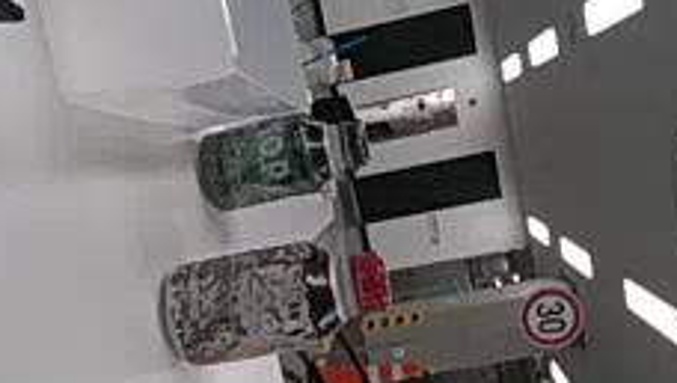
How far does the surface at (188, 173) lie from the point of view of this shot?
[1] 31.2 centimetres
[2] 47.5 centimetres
[2]
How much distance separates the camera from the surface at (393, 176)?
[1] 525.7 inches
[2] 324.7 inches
[2]
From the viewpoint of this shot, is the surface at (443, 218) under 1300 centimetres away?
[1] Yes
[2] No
[1]
